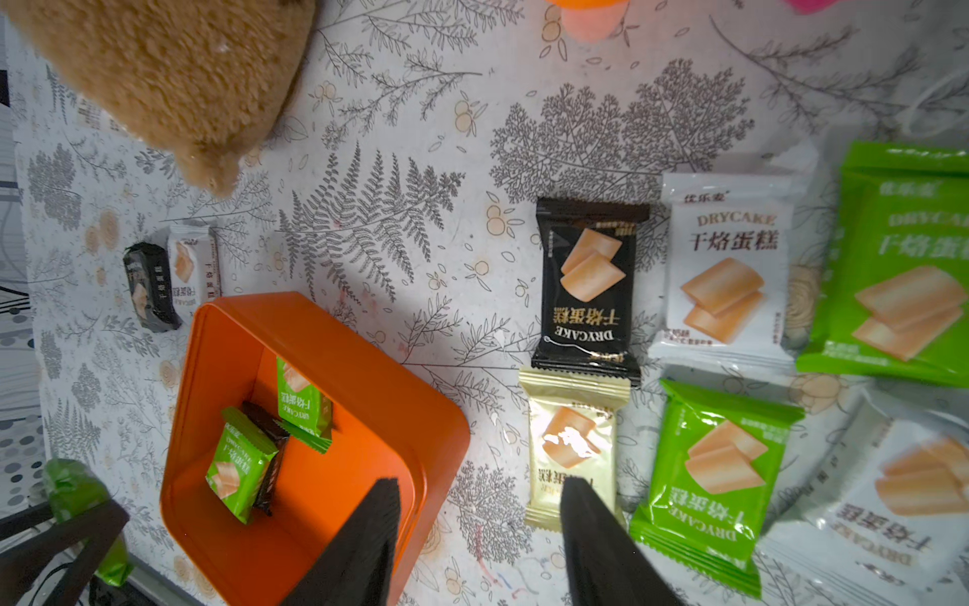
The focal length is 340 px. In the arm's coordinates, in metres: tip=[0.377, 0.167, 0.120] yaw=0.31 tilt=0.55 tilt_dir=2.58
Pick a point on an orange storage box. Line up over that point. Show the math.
Orange storage box: at (401, 434)
Where the gripper would land: (544, 400)
Error right in the image ≈ -0.066 m
Error up in the image ≈ -0.017 m
Image right, in the arm's axes = (cos(yaw), sin(yaw)) = (cos(0.31), sin(0.31)) = (0.952, 0.305)
Image up, in the arm's axes = (-sin(yaw), cos(yaw)) = (-0.305, 0.952)
Move = error right × image right + error up × image up = -0.066 × (0.952, 0.305) + (-0.017) × (-0.305, 0.952) = (-0.058, -0.036) m
New position = tip + move = (0.377, 0.167) + (-0.058, -0.036) = (0.319, 0.131) m
Length of the move = √((-0.058)² + (-0.036)²) = 0.068 m
Lined up before the move (within 0.02 m)? 0.068 ≥ 0.02, so no
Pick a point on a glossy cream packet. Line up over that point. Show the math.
Glossy cream packet: at (573, 402)
Where the gripper would land: (544, 400)
Error right in the image ≈ 0.015 m
Error up in the image ≈ 0.000 m
Image right, in the arm's axes = (cos(yaw), sin(yaw)) = (cos(0.31), sin(0.31)) = (0.952, 0.305)
Image up, in the arm's axes = (-sin(yaw), cos(yaw)) = (-0.305, 0.952)
Move = error right × image right + error up × image up = 0.015 × (0.952, 0.305) + 0.000 × (-0.305, 0.952) = (0.014, 0.005) m
New position = tip + move = (0.377, 0.167) + (0.014, 0.005) = (0.391, 0.172) m
Length of the move = √(0.014² + 0.005²) = 0.015 m
Lined up before the move (within 0.02 m)? 0.015 < 0.02, so yes
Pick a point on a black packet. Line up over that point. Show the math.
Black packet: at (587, 329)
Where the gripper would land: (544, 400)
Error right in the image ≈ 0.020 m
Error up in the image ≈ 0.034 m
Image right, in the arm's axes = (cos(yaw), sin(yaw)) = (cos(0.31), sin(0.31)) = (0.952, 0.305)
Image up, in the arm's axes = (-sin(yaw), cos(yaw)) = (-0.305, 0.952)
Move = error right × image right + error up × image up = 0.020 × (0.952, 0.305) + 0.034 × (-0.305, 0.952) = (0.009, 0.038) m
New position = tip + move = (0.377, 0.167) + (0.009, 0.038) = (0.386, 0.205) m
Length of the move = √(0.009² + 0.038²) = 0.039 m
Lined up before the move (within 0.02 m)? 0.039 ≥ 0.02, so no
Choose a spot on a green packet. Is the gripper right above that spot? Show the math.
Green packet: at (698, 520)
Where the gripper would land: (544, 400)
Error right in the image ≈ 0.070 m
Error up in the image ≈ -0.046 m
Image right, in the arm's axes = (cos(yaw), sin(yaw)) = (cos(0.31), sin(0.31)) = (0.952, 0.305)
Image up, in the arm's axes = (-sin(yaw), cos(yaw)) = (-0.305, 0.952)
Move = error right × image right + error up × image up = 0.070 × (0.952, 0.305) + (-0.046) × (-0.305, 0.952) = (0.081, -0.022) m
New position = tip + move = (0.377, 0.167) + (0.081, -0.022) = (0.458, 0.145) m
Length of the move = √(0.081² + (-0.022)²) = 0.084 m
Lined up (within 0.02 m)? 0.084 ≥ 0.02, so no
